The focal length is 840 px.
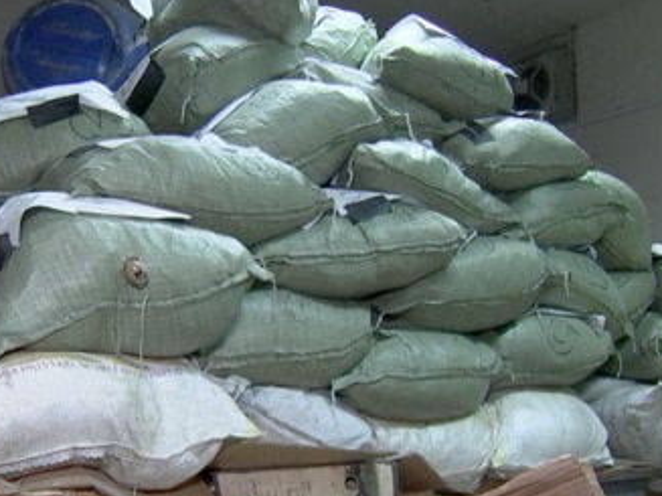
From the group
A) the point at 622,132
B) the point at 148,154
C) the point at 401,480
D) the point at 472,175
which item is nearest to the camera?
the point at 148,154

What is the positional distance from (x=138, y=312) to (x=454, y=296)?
0.67 meters

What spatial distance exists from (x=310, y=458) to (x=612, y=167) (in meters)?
2.62

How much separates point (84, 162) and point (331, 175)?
1.77 feet

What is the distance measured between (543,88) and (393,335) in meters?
2.63

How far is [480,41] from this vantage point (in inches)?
154

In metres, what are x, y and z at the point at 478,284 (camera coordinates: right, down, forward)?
(0.28, 0.07, 1.67)

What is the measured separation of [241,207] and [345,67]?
62 centimetres

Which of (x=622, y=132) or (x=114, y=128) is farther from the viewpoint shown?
(x=622, y=132)

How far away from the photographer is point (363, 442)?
1458 millimetres

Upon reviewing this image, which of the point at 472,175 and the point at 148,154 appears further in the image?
the point at 472,175

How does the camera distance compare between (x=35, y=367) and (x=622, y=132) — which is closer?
(x=35, y=367)

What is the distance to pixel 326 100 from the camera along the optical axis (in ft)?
5.29

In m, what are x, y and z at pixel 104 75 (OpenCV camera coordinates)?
(-0.61, -0.46, 2.26)

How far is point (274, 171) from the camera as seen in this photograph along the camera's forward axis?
1.45m

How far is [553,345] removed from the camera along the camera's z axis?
6.01ft

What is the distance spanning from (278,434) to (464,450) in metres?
0.40

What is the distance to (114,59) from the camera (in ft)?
7.56

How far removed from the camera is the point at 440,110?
1.87 m

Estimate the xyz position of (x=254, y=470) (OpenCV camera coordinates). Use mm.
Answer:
(-129, 373, 1379)

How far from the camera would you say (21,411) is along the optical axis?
3.54ft

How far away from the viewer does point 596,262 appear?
2.08 metres

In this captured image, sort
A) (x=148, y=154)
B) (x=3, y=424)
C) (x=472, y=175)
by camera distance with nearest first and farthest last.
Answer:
1. (x=3, y=424)
2. (x=148, y=154)
3. (x=472, y=175)
